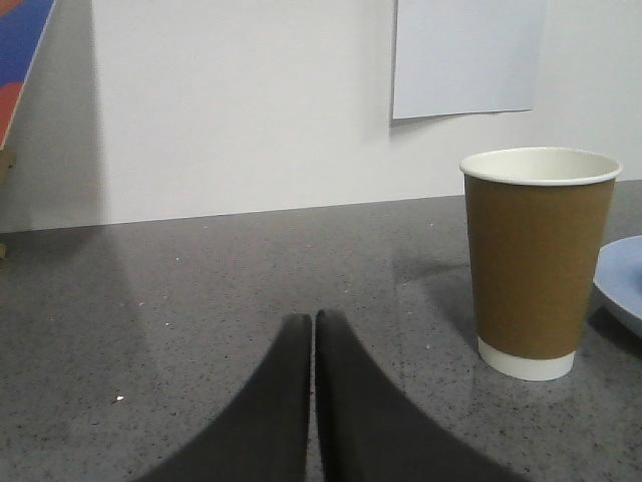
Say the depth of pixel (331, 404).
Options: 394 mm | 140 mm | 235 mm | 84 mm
84 mm
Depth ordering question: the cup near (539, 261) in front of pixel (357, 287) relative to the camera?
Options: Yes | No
Yes
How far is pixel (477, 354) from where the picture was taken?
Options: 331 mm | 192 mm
331 mm
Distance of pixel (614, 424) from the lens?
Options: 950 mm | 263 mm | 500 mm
263 mm
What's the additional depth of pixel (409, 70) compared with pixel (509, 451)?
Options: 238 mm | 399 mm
399 mm
